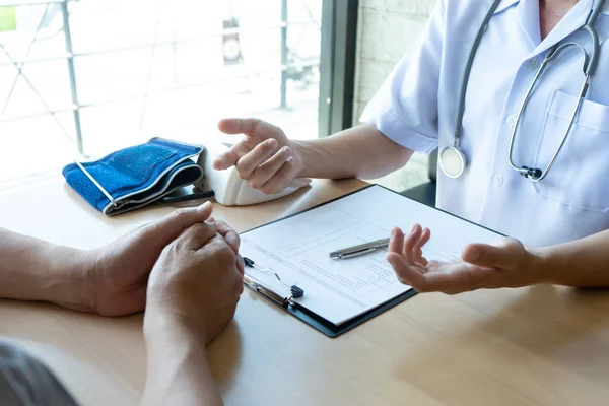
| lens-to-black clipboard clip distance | 1042 millimetres |
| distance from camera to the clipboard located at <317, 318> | 1004 millimetres |
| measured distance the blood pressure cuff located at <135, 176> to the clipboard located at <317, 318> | 399 millimetres |
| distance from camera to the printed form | 1175 millimetres |
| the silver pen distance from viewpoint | 1121 millimetres |
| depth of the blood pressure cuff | 1280 millimetres |
